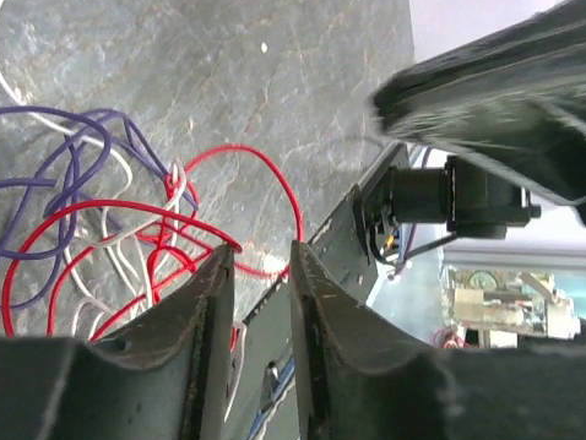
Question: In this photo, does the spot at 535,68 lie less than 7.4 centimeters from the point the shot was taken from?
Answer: No.

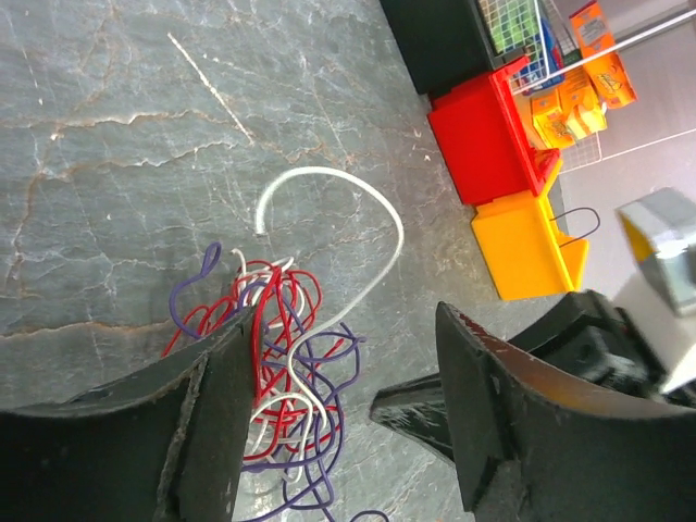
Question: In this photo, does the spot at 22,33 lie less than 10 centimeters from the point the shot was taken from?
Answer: No.

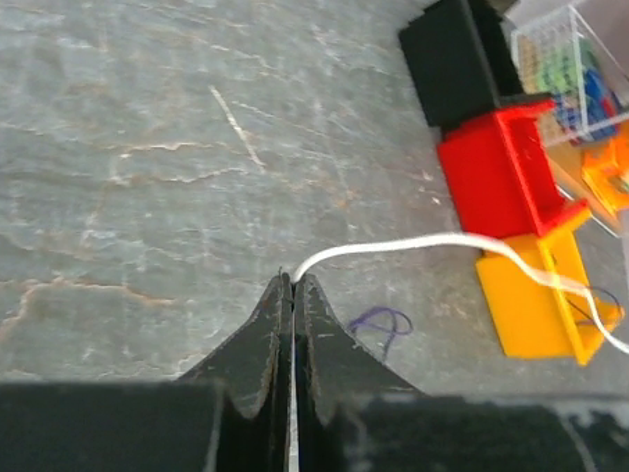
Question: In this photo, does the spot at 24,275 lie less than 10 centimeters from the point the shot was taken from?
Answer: No.

